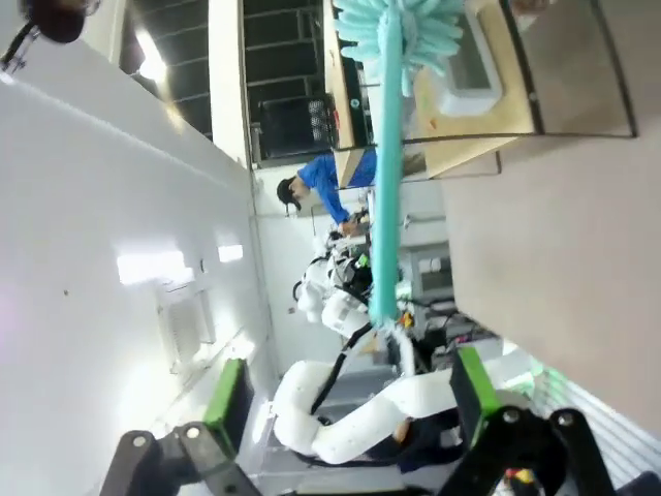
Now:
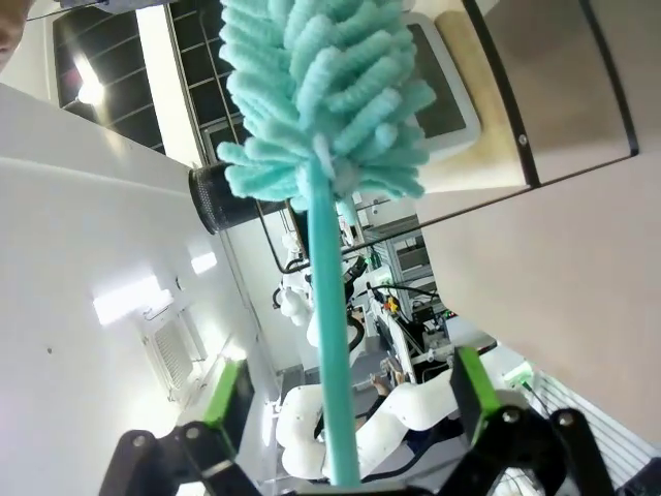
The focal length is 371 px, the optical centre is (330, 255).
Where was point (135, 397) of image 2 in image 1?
[138, 361]
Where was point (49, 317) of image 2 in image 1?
[73, 262]
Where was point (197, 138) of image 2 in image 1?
[246, 135]
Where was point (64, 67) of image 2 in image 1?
[128, 41]
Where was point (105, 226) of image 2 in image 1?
[144, 194]
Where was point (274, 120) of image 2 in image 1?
[359, 4]
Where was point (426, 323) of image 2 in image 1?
[436, 348]
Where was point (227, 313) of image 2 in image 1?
[243, 307]
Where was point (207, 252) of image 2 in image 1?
[235, 244]
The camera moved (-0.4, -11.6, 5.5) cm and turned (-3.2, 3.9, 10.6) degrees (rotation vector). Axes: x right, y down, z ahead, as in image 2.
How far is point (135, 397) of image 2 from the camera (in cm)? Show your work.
In image 1: (138, 361)
Lens distortion: too large to triangulate
Depth by eye ≈ 215.2 cm
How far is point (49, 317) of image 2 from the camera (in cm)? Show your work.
In image 1: (73, 262)
Lens distortion: too large to triangulate
Depth by eye ≈ 159.4 cm
